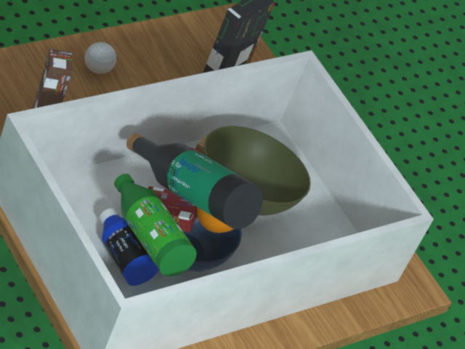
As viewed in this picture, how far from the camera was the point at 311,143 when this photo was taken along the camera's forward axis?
3086 mm

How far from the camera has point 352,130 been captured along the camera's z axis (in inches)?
117.09

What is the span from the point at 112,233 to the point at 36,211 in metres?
0.14

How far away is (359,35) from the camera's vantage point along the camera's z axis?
4871 millimetres

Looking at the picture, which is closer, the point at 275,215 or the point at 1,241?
the point at 275,215

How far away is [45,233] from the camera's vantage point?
2.71 metres

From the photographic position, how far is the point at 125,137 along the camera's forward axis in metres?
2.94

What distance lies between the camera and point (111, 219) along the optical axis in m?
2.82

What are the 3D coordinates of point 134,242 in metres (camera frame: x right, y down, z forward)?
(-0.157, 0.109, 2.781)

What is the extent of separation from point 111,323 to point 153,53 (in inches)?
29.36

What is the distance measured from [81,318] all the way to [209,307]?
199 millimetres

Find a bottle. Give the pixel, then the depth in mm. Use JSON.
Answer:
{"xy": [155, 227], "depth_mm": 2668}

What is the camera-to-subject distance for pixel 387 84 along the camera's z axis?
4766mm

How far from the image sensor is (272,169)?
298.7cm

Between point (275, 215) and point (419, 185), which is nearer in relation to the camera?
point (275, 215)

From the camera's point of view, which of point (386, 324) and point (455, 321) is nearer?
point (386, 324)

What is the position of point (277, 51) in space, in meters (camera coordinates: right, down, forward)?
(0.124, -0.335, 4.725)

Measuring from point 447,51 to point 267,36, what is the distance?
1.798ft
